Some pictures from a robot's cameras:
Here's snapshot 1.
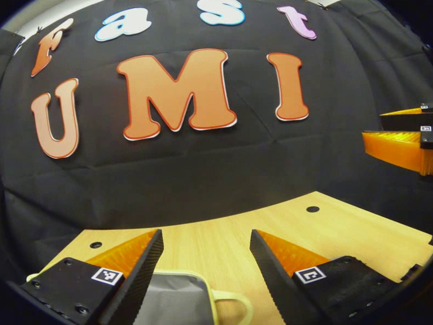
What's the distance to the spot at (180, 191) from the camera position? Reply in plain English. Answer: Looks like 60.4 cm.
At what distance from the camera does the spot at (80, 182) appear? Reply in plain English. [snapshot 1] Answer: The depth is 51.4 cm.
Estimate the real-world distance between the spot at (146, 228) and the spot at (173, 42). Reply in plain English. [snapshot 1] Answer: Around 81.5 cm, point to point.
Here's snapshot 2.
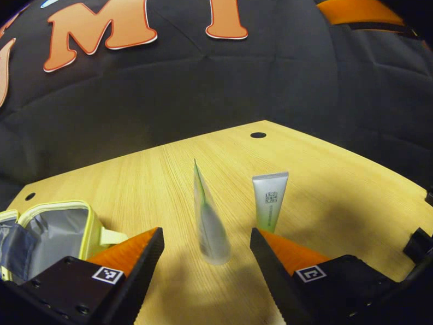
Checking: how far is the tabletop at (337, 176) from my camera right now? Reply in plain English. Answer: 31.5 cm or so.
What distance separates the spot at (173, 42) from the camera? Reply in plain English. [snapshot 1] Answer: The depth is 44.8 cm.
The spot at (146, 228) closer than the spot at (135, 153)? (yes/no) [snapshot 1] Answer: No.
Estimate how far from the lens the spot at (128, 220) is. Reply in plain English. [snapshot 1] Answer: Maybe 60.2 cm.
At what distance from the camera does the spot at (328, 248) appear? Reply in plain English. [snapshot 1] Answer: Roughly 35.4 cm from the viewpoint.
